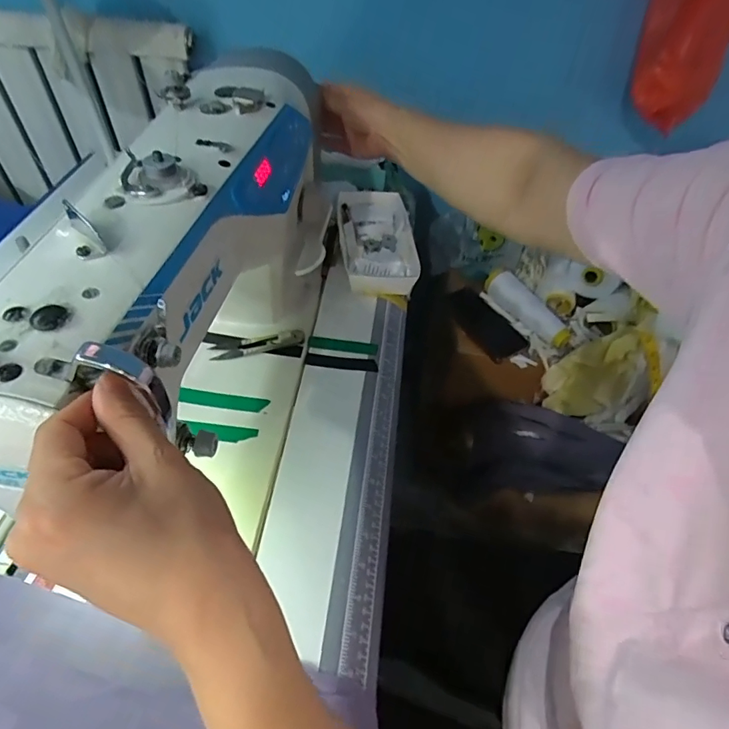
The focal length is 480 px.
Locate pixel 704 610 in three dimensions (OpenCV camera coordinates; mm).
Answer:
(176, 127, 251)

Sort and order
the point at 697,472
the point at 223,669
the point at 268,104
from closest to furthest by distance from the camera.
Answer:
the point at 223,669
the point at 697,472
the point at 268,104

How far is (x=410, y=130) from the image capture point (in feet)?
1.704

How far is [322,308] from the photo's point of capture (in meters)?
0.561

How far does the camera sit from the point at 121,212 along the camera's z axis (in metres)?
0.300

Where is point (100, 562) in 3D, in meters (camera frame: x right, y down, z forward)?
(-0.094, 0.071, 0.169)

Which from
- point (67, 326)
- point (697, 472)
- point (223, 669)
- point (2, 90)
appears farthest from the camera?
point (2, 90)

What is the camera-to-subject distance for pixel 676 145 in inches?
30.47

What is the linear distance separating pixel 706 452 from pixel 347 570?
0.256m

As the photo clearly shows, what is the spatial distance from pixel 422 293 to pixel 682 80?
469 millimetres

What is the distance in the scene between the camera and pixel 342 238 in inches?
24.95

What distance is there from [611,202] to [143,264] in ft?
1.001

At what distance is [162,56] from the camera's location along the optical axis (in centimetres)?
73.5

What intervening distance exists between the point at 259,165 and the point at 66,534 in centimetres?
31.5

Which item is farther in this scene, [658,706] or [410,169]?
[410,169]

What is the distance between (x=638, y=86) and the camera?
0.667 m

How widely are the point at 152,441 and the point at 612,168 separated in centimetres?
35.2

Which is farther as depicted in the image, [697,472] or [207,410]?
[207,410]

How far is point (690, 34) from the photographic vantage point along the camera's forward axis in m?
0.633

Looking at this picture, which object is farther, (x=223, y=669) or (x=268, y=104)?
(x=268, y=104)

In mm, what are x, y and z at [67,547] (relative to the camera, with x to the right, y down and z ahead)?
(-103, 64, 165)

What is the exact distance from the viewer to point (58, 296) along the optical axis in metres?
0.246

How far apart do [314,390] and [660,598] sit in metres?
0.330
